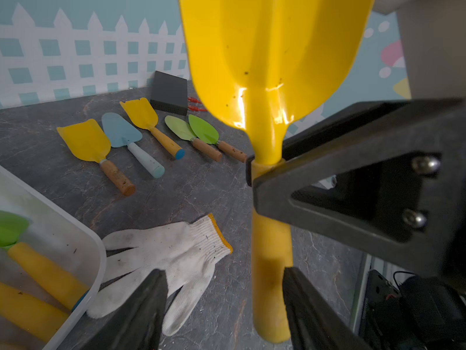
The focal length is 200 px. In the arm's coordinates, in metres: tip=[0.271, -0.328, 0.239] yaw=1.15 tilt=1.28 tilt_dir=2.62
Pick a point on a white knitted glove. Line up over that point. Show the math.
White knitted glove: pixel (183, 248)
Going straight down, the gripper lands at: (166, 343)
Gap right in the picture ~ 0.004 m
Gap up in the picture ~ 0.110 m
Picture right, in the arm's axes = (cos(yaw), sin(yaw)) = (cos(1.15), sin(1.15)) = (0.408, 0.913)
Picture up, in the arm's axes = (-sin(yaw), cos(yaw)) = (-0.913, 0.408)
Move = gap right * picture right + gap up * picture up = 0.004 * (0.408, 0.913) + 0.110 * (-0.913, 0.408) = (-0.099, 0.049) m
Goal = tip + move = (0.271, -0.328) + (-0.099, 0.049) = (0.172, -0.279) m
Distance to move = sqrt((-0.099)**2 + 0.049**2) = 0.110 m
Lined up before the move (within 0.02 m)? 0.110 >= 0.02, so no
